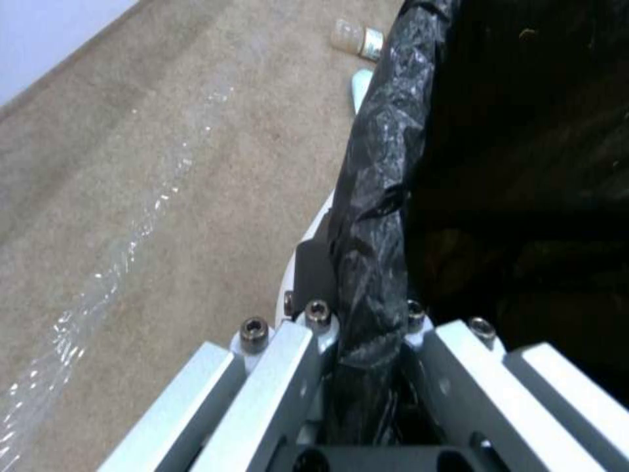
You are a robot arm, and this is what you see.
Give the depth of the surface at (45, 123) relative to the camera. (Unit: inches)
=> 20.5
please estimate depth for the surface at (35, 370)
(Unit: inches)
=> 15.1
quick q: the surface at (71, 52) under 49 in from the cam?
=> yes
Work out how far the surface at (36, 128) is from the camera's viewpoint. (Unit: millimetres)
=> 514
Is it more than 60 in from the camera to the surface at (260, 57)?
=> no
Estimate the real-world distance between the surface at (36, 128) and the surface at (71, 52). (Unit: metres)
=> 0.132
